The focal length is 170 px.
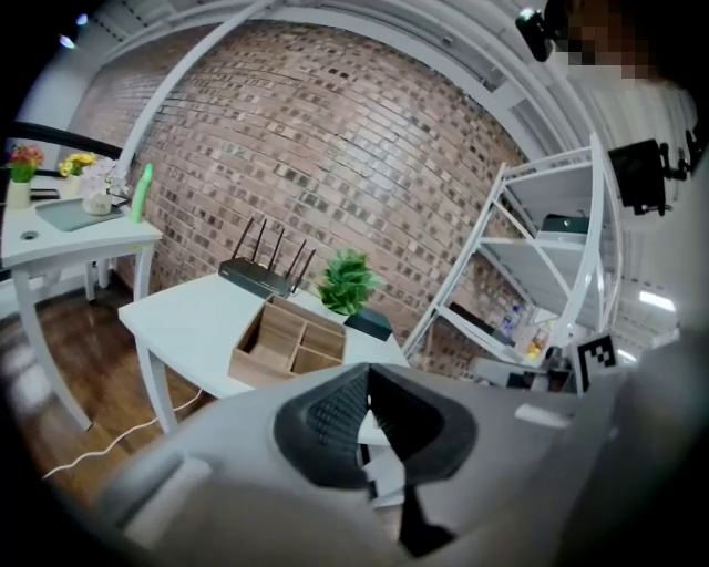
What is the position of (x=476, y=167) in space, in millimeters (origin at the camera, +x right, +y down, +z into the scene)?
(674, -656, 722)

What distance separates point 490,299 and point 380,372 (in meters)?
1.178

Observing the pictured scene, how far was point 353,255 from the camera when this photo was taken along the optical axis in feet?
1.480

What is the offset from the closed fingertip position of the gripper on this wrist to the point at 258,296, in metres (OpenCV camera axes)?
(-0.340, -0.007, 0.396)

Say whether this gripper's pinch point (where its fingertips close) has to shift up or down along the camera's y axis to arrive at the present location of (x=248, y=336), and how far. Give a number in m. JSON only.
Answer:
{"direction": "down", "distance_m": 0.047}

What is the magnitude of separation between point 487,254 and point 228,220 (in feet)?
4.375

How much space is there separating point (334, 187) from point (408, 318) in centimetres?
75.0

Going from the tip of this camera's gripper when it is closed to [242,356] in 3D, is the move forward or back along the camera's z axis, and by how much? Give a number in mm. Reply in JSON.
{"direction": "forward", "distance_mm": 106}

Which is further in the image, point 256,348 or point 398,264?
point 398,264

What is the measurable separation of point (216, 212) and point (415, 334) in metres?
1.178

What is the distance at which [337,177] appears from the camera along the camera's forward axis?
2.212 feet

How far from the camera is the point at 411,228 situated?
0.765 metres

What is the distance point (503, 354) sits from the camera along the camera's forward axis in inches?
15.16

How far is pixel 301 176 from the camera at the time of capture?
65.4 centimetres

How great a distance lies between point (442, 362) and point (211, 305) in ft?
4.008

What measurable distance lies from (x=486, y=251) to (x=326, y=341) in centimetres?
91.9

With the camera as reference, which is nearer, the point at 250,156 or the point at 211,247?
the point at 250,156

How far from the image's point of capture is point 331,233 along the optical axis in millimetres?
730

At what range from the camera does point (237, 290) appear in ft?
1.517

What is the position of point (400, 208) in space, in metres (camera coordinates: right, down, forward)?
(0.197, -0.348, 0.738)

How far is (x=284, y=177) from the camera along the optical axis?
2.112 ft

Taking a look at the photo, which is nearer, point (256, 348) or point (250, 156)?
point (256, 348)

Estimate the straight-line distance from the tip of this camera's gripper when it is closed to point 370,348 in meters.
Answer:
0.532

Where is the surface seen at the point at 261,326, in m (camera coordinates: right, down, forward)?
(-0.204, 0.092, 0.317)

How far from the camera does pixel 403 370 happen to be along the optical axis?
9.7cm

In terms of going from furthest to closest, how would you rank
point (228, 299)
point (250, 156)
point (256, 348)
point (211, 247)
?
1. point (211, 247)
2. point (250, 156)
3. point (228, 299)
4. point (256, 348)

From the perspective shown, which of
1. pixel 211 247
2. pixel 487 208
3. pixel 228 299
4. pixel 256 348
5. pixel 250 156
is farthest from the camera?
pixel 487 208
